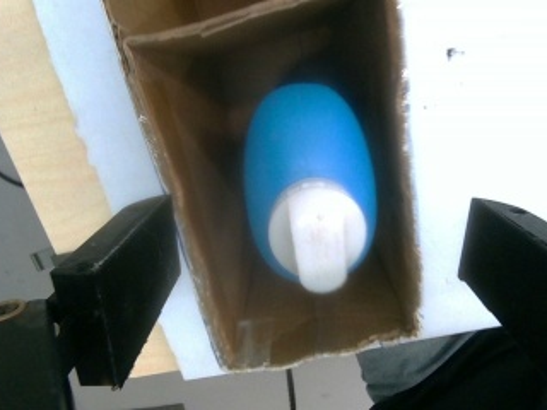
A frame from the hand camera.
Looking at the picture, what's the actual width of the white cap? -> 1.3 inches
